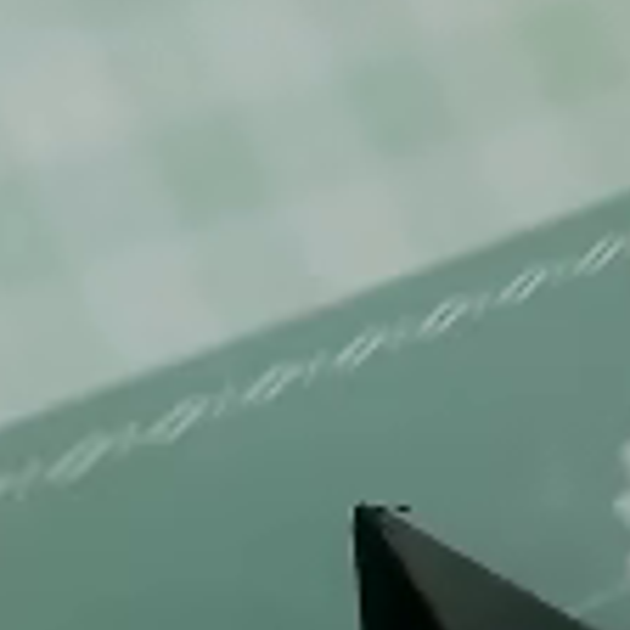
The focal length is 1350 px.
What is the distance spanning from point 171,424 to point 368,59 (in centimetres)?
15.0

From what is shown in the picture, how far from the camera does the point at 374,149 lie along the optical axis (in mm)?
468

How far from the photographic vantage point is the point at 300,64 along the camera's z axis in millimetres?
466

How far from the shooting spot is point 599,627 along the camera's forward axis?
1.527 feet

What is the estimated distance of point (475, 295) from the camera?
471 mm

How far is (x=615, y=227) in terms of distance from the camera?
50.0 cm

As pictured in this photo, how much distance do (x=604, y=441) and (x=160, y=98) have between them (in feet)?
0.631

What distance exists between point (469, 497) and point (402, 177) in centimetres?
11.1

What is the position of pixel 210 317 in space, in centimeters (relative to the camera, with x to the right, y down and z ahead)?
(-3.3, 0.1, 43.0)

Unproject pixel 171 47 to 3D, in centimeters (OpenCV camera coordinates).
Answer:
(-4.8, -8.9, 44.8)

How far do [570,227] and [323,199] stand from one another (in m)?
0.095

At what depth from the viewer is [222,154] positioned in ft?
1.461

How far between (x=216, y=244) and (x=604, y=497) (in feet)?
0.525

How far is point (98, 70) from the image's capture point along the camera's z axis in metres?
0.435

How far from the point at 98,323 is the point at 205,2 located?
12.0 cm

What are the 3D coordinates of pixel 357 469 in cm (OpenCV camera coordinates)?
(1.3, 5.0, 43.9)

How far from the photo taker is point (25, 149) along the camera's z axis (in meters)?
0.419

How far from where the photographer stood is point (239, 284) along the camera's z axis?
43.7 centimetres
